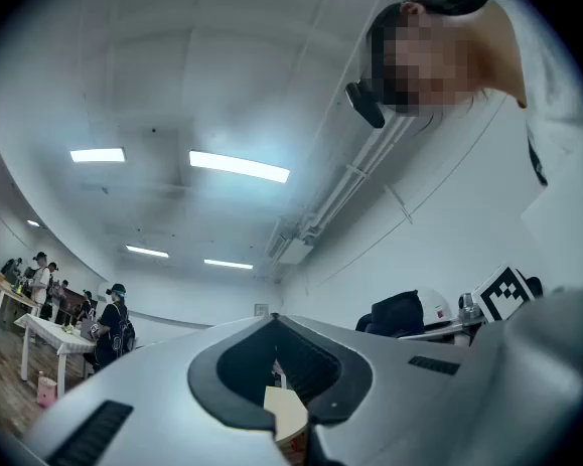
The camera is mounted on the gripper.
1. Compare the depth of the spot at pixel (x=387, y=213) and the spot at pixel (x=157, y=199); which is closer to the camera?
The spot at pixel (x=387, y=213).
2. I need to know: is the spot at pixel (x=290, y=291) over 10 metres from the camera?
No.
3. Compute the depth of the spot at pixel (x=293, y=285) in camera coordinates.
4.32 metres.
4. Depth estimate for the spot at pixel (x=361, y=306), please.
2.02 metres.
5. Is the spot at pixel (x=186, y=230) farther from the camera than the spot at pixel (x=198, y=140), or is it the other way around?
The spot at pixel (x=186, y=230).
